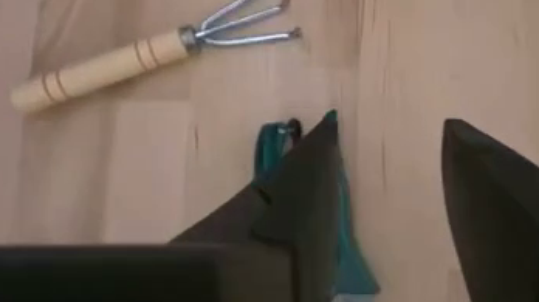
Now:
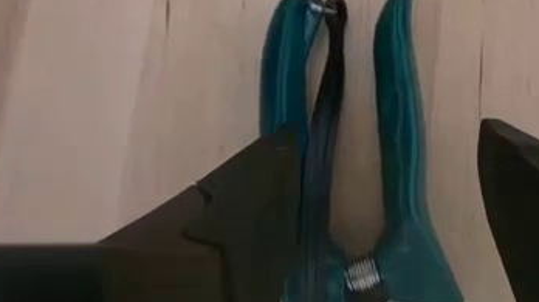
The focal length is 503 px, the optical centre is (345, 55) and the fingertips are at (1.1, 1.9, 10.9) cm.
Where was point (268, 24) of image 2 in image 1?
[256, 139]
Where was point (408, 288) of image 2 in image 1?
[347, 285]
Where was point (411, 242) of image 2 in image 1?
[346, 258]
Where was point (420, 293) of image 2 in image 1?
[354, 287]
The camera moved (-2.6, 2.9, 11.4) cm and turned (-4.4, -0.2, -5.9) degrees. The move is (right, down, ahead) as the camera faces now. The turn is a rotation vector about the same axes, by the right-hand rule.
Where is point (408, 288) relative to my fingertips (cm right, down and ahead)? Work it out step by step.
In image 1: (347, 285)
Lens distortion: small
Without the rotation = (347, 285) rotated by (4.4, 0.2, 5.9) degrees = (328, 239)
Disparity in x = 328 − 408 = -80 px
Pixels from centre = 328 − 345 = -17 px
Depth = (focal length × move right − pixels from centre × move ahead) ÷ disparity = (503 × (-2.6) − (-17) × 11.4) ÷ (-80) = (-1307.8 − (-193.8)) ÷ (-80) = -1114 ÷ (-80) = 13.9 cm
Right of the camera = (x − centre x) × depth ÷ focal length = (408 − 345) × 13.9 ÷ 503 = 1.7 cm
Down from the camera = (y − centre y) × depth ÷ focal length = (288 − 55) × 13.9 ÷ 503 = 6.4 cm
From the fingertips = (right, down, depth) − fingertips = (1.7, 6.4, 13.9) − (1.1, 1.9, 10.9) = (0.6, 4.5, 3.0) cm
Between the fingers? no
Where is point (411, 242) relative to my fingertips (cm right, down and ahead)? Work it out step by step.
In image 1: (346, 258)
Lens distortion: small
Without the rotation = (346, 258) rotated by (4.4, 0.2, 5.9) degrees = (329, 214)
Disparity in x = 329 − 411 = -82 px
Pixels from centre = 329 − 345 = -16 px
Depth = (focal length × move right − pixels from centre × move ahead) ÷ disparity = (503 × (-2.6) − (-16) × 11.4) ÷ (-82) = (-1307.8 − (-182.4)) ÷ (-82) = -1125.4 ÷ (-82) = 13.7 cm
Right of the camera = (x − centre x) × depth ÷ focal length = (411 − 345) × 13.7 ÷ 503 = 1.8 cm
Down from the camera = (y − centre y) × depth ÷ focal length = (242 − 55) × 13.7 ÷ 503 = 5.1 cm
From the fingertips = (right, down, depth) − fingertips = (1.8, 5.1, 13.7) − (1.1, 1.9, 10.9) = (0.7, 3.2, 2.8) cm
Between the fingers? no
